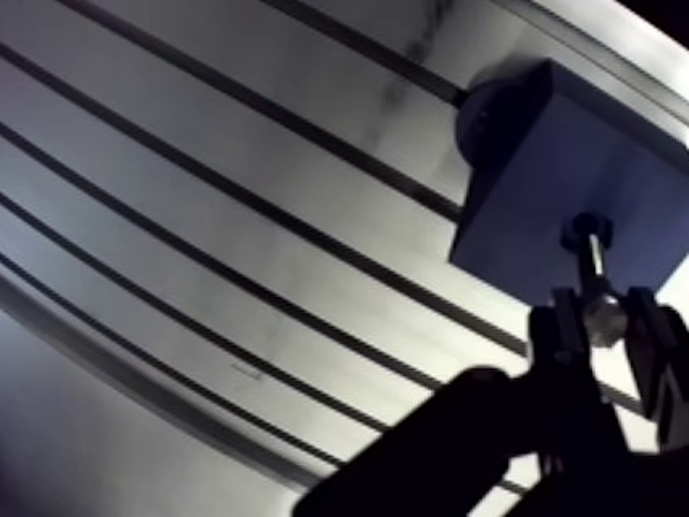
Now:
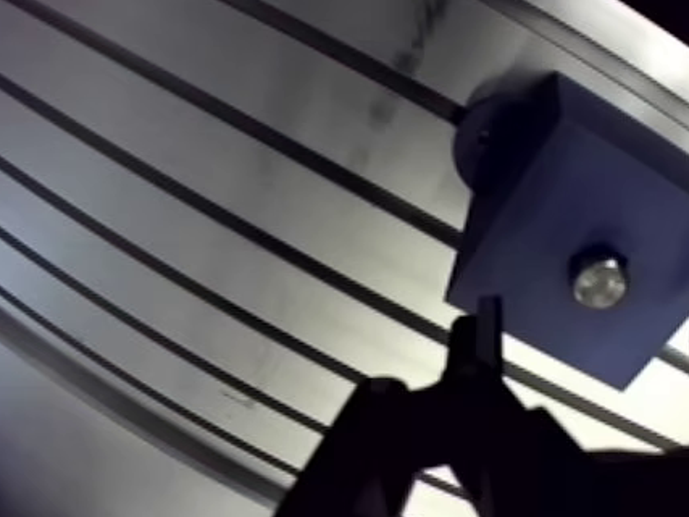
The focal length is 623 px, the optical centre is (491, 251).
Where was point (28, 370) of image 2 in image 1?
[41, 346]
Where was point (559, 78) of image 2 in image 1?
[552, 65]
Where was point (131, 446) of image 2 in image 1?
[140, 420]
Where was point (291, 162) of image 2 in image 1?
[306, 142]
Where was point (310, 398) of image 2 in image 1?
[318, 369]
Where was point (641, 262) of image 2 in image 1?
[624, 229]
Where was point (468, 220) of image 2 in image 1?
[468, 194]
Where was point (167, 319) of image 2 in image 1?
[181, 293]
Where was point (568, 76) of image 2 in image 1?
[561, 63]
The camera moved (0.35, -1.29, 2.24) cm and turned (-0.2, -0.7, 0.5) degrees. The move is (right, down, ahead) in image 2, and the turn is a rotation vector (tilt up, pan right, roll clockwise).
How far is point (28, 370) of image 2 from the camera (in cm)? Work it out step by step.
Same point in image 1: (41, 346)
Lens distortion: too large to triangulate
Depth ≈ 33.3 cm
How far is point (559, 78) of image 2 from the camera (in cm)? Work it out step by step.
Same point in image 1: (552, 65)
Lens distortion: too large to triangulate
Depth ≈ 22.5 cm
